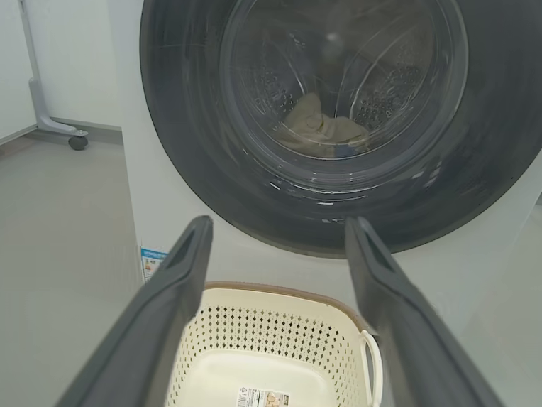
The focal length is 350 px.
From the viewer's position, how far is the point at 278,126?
1.644ft

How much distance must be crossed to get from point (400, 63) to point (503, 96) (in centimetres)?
12.5

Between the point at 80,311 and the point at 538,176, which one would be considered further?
the point at 80,311

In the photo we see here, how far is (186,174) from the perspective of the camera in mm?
477

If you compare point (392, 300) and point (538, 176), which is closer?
point (392, 300)

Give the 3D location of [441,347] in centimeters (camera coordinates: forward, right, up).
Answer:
(6.2, 3.0, -2.5)

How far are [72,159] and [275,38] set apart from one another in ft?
3.34

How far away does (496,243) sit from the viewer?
494 millimetres

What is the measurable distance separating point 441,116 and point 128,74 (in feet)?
1.34

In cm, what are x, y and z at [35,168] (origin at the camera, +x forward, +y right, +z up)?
(111.0, -75.9, 11.1)

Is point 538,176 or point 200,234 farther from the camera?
point 538,176

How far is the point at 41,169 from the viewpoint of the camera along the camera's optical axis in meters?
1.10

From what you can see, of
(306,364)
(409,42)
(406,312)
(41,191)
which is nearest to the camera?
(406,312)

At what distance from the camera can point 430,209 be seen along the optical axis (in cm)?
43.4

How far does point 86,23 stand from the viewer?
1125 mm

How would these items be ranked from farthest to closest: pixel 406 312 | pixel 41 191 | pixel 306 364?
pixel 41 191, pixel 306 364, pixel 406 312

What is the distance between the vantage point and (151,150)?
0.51 m

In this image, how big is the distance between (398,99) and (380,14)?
0.11m

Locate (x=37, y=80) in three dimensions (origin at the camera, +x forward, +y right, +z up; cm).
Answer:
(126.1, -87.7, 46.0)

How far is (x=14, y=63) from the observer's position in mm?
1144

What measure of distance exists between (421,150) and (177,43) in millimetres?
334

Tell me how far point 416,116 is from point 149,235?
461 millimetres

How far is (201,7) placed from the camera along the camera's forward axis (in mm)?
380
